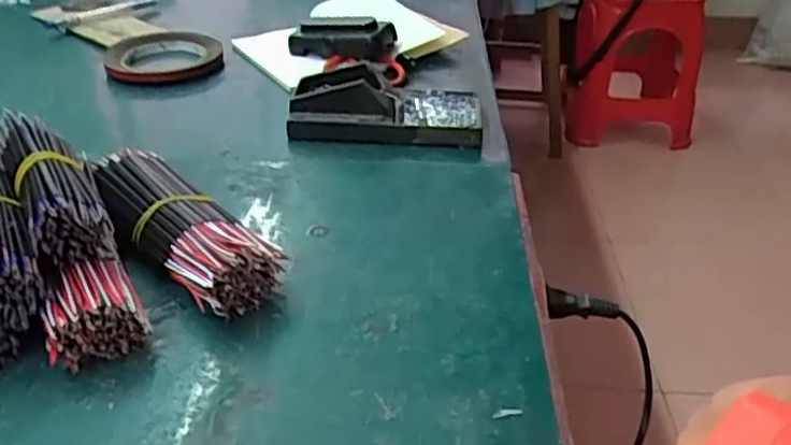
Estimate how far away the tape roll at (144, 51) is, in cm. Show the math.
Edge pixels: (103, 62), (223, 54)
True size ≈ 12.4 cm
Size in the image = √((223 - 103)² + (62 - 54)²) = 120 px
Focal length ≈ 710 px
Distance = focal length × true size / size in the image = 710 × 12.4 / 120 = 73.4 cm
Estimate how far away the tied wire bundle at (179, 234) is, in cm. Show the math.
Edge pixels: (92, 164), (270, 298)
True size ≈ 14.2 cm
Size in the image = √((270 - 92)² + (298 - 164)²) = 223 px
Distance = focal length × true size / size in the image = 710 × 14.2 / 223 = 45.2 cm
